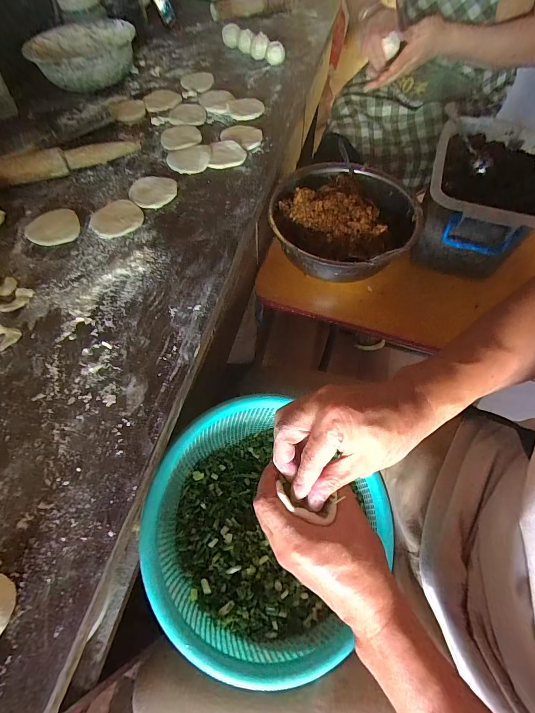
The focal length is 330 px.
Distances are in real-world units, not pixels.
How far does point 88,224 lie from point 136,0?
84.9 centimetres

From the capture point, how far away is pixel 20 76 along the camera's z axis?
0.717 m

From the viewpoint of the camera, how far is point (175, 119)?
64.4cm

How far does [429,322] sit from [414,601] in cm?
45.1

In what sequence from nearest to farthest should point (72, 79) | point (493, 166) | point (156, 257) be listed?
point (156, 257) → point (493, 166) → point (72, 79)

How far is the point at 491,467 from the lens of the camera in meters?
0.359

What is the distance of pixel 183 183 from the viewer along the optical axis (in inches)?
21.26

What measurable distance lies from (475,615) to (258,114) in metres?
0.825

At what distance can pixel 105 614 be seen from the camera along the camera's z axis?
0.396 meters

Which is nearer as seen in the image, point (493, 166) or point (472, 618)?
point (472, 618)

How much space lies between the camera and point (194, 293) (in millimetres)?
418

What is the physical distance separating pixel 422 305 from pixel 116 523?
2.003 ft

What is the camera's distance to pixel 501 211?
515mm

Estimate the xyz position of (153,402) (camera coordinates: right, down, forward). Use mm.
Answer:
(-118, 48, 341)

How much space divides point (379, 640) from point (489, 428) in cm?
25.3

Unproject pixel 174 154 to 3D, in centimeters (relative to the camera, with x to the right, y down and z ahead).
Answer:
(-16.4, -35.6, 58.0)

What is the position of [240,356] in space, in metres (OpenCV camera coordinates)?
(-0.078, 0.001, 0.953)

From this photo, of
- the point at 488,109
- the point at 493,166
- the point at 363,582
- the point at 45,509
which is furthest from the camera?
the point at 488,109

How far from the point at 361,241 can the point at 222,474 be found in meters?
0.486

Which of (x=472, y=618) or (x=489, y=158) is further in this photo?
(x=489, y=158)

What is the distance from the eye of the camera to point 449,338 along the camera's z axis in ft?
1.993

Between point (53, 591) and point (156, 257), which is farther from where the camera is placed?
point (156, 257)

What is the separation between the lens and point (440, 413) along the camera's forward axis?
26.3 cm
